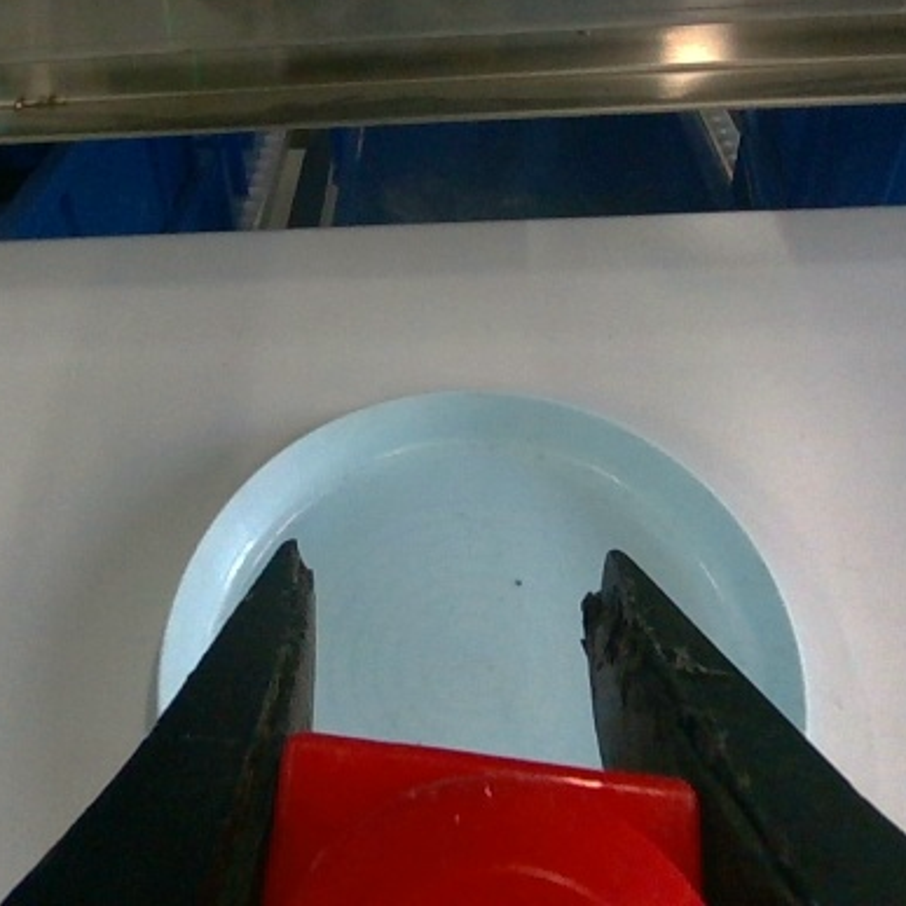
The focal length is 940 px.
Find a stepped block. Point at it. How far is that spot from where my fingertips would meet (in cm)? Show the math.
Where the fingertips would meet: pixel (443, 576), depth ≈ 10.1 cm
Stepped block: pixel (488, 839), depth ≈ 6.4 cm
Ahead = object depth - fingertip depth = 6.4 - 10.1 = -3.7 cm
Right of the fingertips ≈ 0.0 cm
Down from the fingertips ≈ 1.0 cm
Straight-line distance = sqrt(ahead^2 + right^2 + down^2) = sqrt((-3.7)^2 + 0.0^2 + 1.0^2) = 3.8 cm
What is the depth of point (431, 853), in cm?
6.4
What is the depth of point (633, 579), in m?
0.091
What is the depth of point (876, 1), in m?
0.299
